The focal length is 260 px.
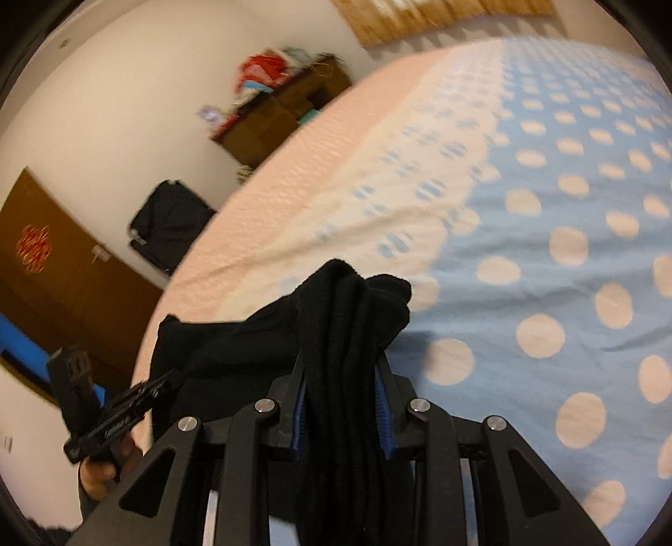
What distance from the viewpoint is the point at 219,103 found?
158.9 centimetres

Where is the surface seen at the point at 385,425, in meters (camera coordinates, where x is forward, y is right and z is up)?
(0.074, 0.015, -0.044)

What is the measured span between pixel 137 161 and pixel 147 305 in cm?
109.9

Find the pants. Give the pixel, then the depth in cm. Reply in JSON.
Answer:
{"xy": [352, 319], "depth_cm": 10.9}

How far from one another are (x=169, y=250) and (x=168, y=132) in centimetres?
96.3

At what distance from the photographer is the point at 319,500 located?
0.075 metres

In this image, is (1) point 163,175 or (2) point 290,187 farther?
(1) point 163,175

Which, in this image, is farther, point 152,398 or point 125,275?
point 125,275

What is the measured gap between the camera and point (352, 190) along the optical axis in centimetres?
29.3

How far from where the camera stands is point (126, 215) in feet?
4.584

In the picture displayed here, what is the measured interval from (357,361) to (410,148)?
284mm

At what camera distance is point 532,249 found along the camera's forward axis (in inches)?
5.32

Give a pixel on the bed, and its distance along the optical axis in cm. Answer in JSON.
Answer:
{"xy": [546, 210], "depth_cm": 13.9}

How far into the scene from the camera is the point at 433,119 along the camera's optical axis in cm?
29.7

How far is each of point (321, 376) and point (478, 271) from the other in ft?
0.404

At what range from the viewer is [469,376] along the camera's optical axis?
0.404ft

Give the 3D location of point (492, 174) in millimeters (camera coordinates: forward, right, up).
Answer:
(187, 139, 104)

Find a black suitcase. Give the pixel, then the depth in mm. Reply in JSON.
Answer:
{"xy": [172, 226], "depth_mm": 1509}

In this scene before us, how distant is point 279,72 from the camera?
1614 millimetres

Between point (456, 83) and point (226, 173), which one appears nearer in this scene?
point (456, 83)
